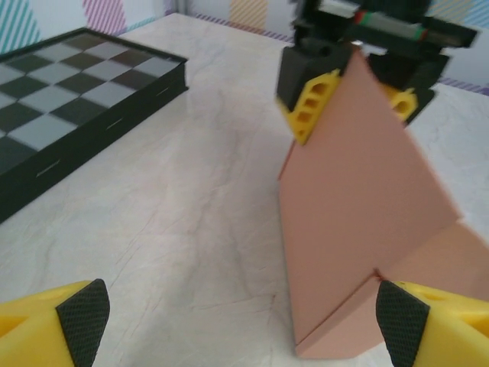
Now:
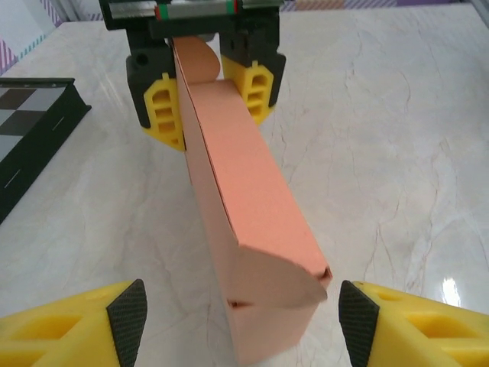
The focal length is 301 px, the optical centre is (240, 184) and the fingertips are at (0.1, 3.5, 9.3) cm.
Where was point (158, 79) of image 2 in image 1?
[327, 73]
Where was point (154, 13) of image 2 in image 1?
[353, 16]
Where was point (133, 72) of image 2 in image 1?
[309, 60]
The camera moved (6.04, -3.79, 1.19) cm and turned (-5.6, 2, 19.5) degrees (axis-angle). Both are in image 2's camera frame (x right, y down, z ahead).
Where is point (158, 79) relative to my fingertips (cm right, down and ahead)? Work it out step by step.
In image 1: (327, 73)
Lens distortion: small
Corrected for the turn = (327, 73) rotated by (5.6, -2, -19.5) degrees = (271, 17)
Disparity in x = 271 - 158 = 113 px
Pixels from centre = 271 - 240 = 31 px
Depth = (focal length · move right - pixels from centre · move ahead) / disparity = (301 · 6.04 - 31 · 1.19) / 113 = (1818.04 - 36.89) / 113 = 1781.15 / 113 = 15.8 cm
Right of the camera = (x - centre x) · depth / focal length = (158 - 240) · 15.8 / 301 = -4.3 cm
Down from the camera = (y - centre y) · depth / focal length = (79 - 184) · 15.8 / 301 = -5.5 cm
Offset = (right, down, depth) - fingertips = (-4.3, -5.5, 15.8) - (0.1, 3.5, 9.3) = (-4.4, -9.0, 6.5) cm
Between the fingers? no
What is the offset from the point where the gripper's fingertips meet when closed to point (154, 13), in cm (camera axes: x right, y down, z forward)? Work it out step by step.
In image 1: (353, 16)
Lens distortion: small
Corrected for the turn = (353, 16) rotated by (5.6, -2, -19.5) degrees = (278, -51)
Disparity in x = 278 - 154 = 124 px
Pixels from centre = 278 - 240 = 38 px
Depth = (focal length · move right - pixels from centre · move ahead) / disparity = (301 · 6.04 - 38 · 1.19) / 124 = (1818.04 - 45.22) / 124 = 1772.82 / 124 = 14.3 cm
Right of the camera = (x - centre x) · depth / focal length = (154 - 240) · 14.3 / 301 = -4.1 cm
Down from the camera = (y - centre y) · depth / focal length = (13 - 184) · 14.3 / 301 = -8.1 cm
Offset = (right, down, depth) - fingertips = (-4.1, -8.1, 14.3) - (0.1, 3.5, 9.3) = (-4.2, -11.6, 5.0) cm
Between the fingers? no
